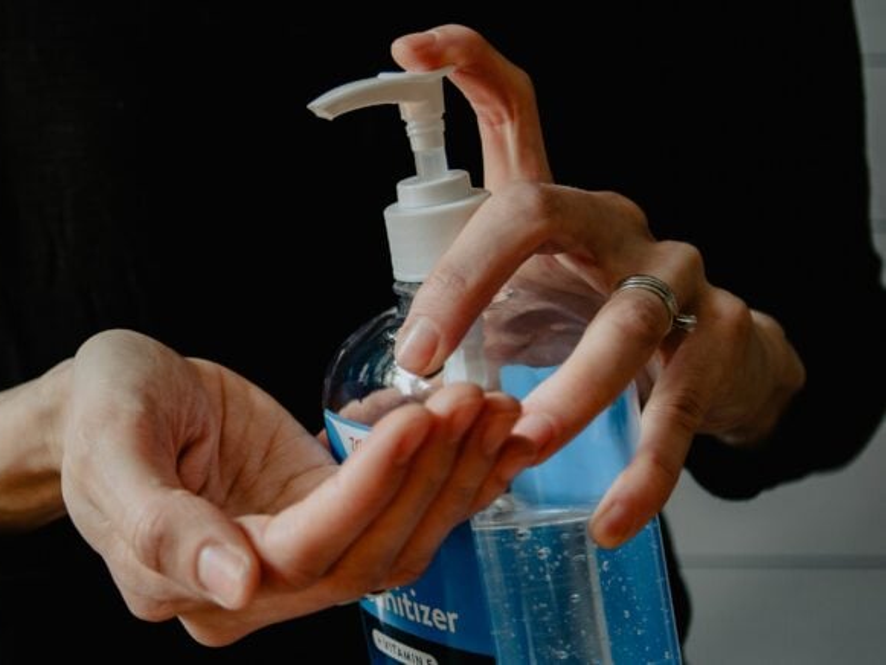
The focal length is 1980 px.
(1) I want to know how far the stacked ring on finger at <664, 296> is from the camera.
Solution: 56.4cm
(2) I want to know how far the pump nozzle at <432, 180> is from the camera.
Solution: 56.1cm
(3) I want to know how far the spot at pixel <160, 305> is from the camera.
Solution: 76.3cm
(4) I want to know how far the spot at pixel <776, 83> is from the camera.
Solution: 81.1cm
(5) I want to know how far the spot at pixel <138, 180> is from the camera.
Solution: 75.9cm
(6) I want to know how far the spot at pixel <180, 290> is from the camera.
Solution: 76.5cm
